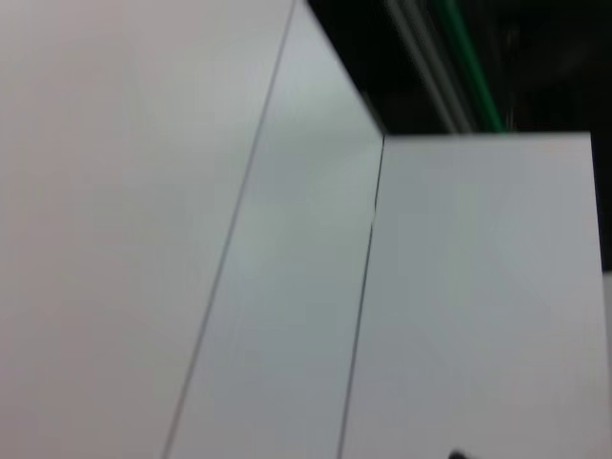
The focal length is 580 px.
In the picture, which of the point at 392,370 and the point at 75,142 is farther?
the point at 392,370

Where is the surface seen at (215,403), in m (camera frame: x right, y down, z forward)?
(-0.092, 0.187, 0.639)

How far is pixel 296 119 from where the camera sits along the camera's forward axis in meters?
0.86

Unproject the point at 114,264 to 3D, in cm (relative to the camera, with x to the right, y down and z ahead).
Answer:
(-16.5, 2.9, 52.1)

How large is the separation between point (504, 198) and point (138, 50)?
0.82 metres

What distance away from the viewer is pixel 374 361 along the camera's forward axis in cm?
100.3

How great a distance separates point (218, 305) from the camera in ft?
2.16

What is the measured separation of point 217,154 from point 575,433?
67.1cm

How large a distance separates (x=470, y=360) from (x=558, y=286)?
207 mm

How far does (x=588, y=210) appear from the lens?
1090 mm

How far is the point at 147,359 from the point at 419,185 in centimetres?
79.0

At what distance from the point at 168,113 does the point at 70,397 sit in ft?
0.93

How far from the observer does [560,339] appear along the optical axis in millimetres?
960

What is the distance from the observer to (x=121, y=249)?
0.53 m

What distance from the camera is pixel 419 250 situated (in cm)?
111.3

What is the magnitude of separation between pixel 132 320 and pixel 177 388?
93 mm

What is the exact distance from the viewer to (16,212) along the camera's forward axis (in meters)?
0.44

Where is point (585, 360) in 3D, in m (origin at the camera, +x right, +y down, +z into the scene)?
(0.453, 0.205, 0.933)

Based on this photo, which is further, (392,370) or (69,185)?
(392,370)

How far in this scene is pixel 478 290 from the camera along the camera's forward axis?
104.1 centimetres

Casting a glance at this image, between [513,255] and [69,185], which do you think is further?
[513,255]
